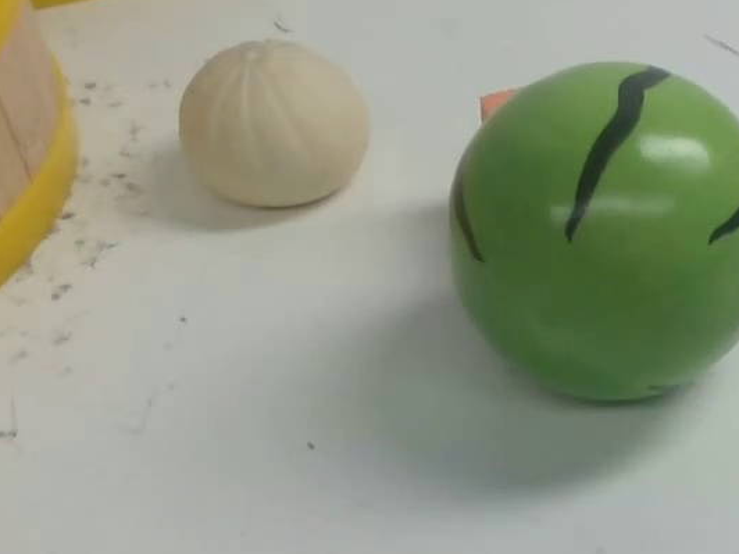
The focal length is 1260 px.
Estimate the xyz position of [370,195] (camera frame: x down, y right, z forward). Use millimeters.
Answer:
(-24, 0, 378)

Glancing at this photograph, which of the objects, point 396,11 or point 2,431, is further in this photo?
point 396,11

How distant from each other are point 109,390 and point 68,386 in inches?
0.42

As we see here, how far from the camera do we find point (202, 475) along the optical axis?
30.0cm

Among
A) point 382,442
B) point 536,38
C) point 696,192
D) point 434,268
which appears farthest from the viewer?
point 536,38

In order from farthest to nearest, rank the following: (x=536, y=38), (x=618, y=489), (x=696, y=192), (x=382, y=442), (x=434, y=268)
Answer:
(x=536, y=38) → (x=434, y=268) → (x=382, y=442) → (x=618, y=489) → (x=696, y=192)

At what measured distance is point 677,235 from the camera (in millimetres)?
253

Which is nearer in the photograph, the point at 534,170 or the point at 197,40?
the point at 534,170

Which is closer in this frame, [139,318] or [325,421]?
[325,421]

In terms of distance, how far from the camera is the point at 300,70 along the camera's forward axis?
14.46 inches

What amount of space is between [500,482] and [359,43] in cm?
21.1

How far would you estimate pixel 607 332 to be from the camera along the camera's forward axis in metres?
0.262

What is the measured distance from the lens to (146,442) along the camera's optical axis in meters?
0.311

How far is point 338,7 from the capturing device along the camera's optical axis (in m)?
0.471

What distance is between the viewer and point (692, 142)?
0.846ft

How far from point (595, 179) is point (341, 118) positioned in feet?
0.423

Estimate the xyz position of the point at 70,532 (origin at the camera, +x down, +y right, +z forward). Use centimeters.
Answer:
(5.7, -6.6, 29.3)

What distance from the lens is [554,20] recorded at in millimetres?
446

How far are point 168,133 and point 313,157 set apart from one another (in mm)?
73

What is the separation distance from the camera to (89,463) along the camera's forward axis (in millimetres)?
309

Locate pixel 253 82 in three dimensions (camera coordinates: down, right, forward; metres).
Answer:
(-0.053, -0.031, 0.362)

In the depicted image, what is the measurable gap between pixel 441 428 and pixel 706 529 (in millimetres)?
69

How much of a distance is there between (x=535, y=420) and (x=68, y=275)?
14.4 centimetres
